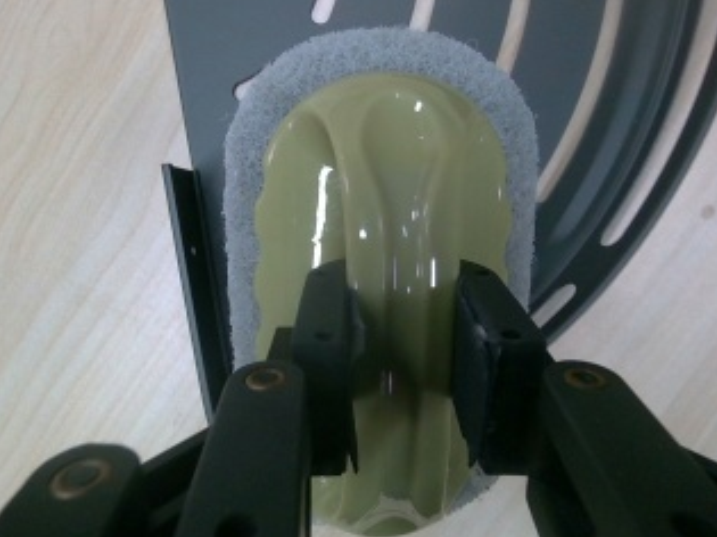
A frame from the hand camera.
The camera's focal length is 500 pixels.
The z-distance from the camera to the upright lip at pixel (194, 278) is 18.8 cm.
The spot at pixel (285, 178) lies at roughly 10.8 cm from the camera.
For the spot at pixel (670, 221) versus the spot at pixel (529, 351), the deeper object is the spot at pixel (670, 221).
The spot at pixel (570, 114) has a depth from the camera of 21.7 cm.
